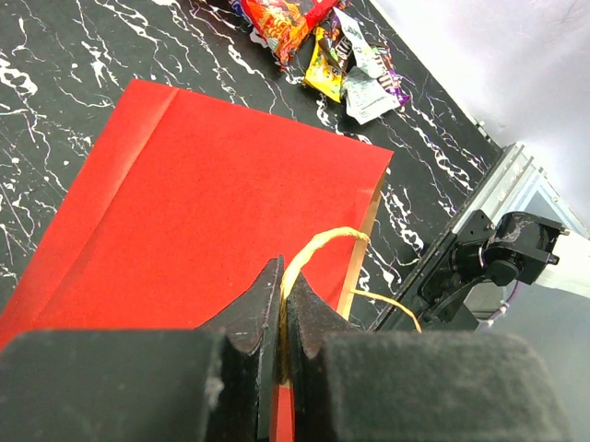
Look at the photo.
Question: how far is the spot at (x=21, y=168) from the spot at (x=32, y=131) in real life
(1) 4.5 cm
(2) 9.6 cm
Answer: 1

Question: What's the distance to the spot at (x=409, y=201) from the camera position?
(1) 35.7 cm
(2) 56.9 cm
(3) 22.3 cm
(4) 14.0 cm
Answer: 2

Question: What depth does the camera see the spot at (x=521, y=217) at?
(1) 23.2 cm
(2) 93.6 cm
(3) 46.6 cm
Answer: 3

